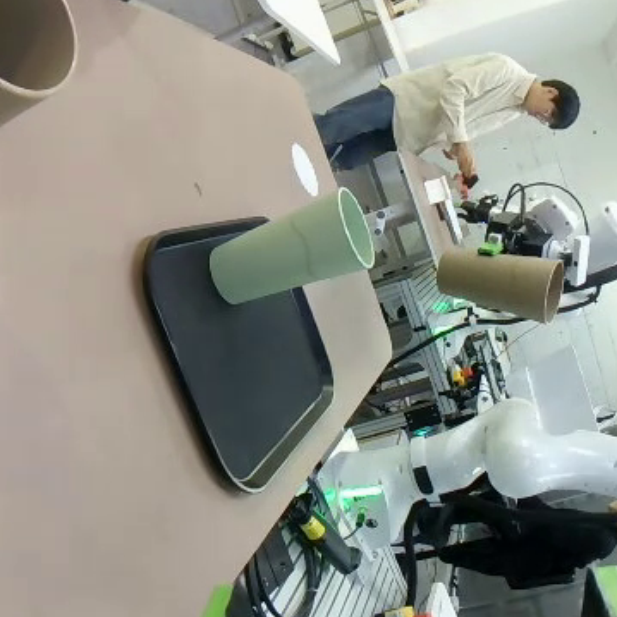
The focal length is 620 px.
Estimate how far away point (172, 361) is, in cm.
52.7
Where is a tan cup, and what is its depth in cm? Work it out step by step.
Position in the image: (523, 287)
Opposite edges: (496, 310), (502, 255)
Size in pixels = √((502 - 496)² + (310 - 255)²) = 55 px
Physical size ≈ 7.2 cm
Distance = focal length × physical size / size in pixels = 620 × 7.2 / 55 = 81.2 cm
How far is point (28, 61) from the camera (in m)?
0.24
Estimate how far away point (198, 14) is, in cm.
289.5
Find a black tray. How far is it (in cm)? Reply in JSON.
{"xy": [251, 365], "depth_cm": 66.7}
